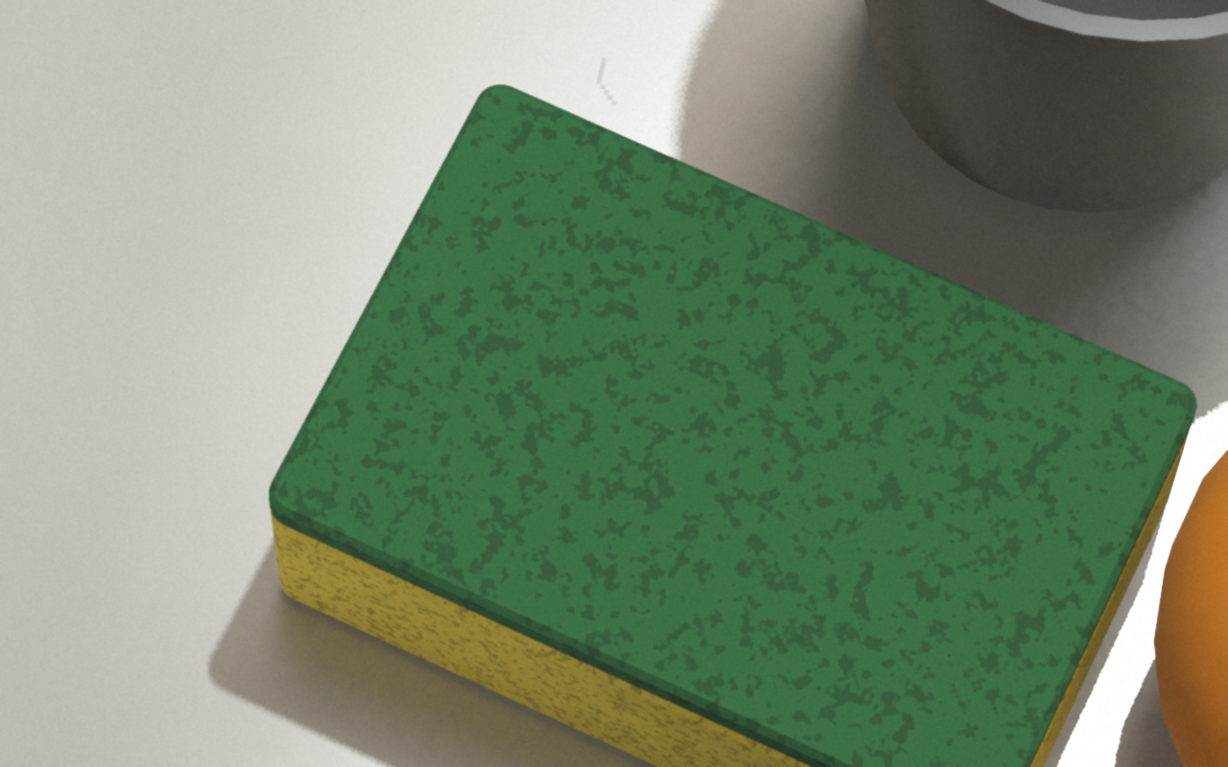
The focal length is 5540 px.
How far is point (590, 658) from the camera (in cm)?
75.4
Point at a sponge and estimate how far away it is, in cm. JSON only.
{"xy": [718, 469], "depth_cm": 76.2}
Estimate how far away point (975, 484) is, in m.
0.762
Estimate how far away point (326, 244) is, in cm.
81.5
